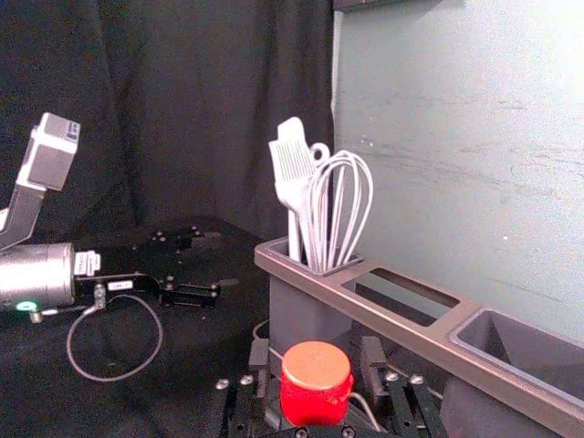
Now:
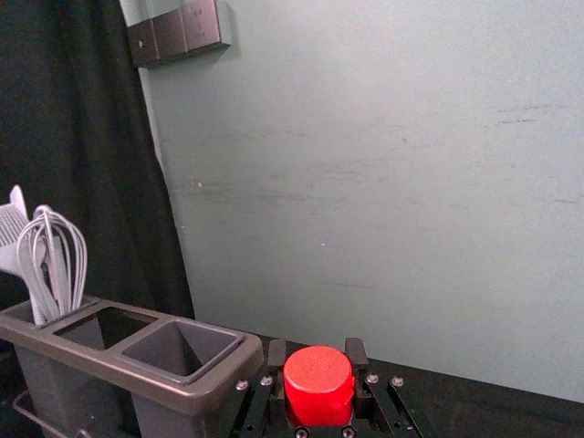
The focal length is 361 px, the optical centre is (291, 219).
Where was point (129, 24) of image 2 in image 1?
out of view
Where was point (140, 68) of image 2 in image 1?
[337, 12]
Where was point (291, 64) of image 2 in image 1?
[533, 19]
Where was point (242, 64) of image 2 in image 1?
[463, 15]
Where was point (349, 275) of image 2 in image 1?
[529, 278]
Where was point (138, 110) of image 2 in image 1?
[325, 56]
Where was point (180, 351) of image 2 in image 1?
[485, 342]
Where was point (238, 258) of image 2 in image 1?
[393, 229]
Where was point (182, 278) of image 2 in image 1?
hidden
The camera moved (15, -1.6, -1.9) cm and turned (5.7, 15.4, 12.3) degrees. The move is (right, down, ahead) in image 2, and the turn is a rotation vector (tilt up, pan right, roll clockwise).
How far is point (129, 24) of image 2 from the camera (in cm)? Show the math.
Same point in image 1: out of view, so can't triangulate
Depth ≈ 82.8 cm
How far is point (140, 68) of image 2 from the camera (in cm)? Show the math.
Same point in image 1: (337, 12)
Lens distortion: small
Corrected for the turn = (337, 12) rotated by (-5.7, -15.4, -12.3) degrees = (200, 60)
Shift in x = 200 − 140 = 60 px
Pixels from centre = 200 − 291 = -91 px
Depth = (focal length × move right − pixels from centre × move ahead) / shift = (361 × 15 − (-91) × (-1.9)) / 60 = (5415 − 172.9) / 60 = 5242.1 / 60 = 87.4 cm
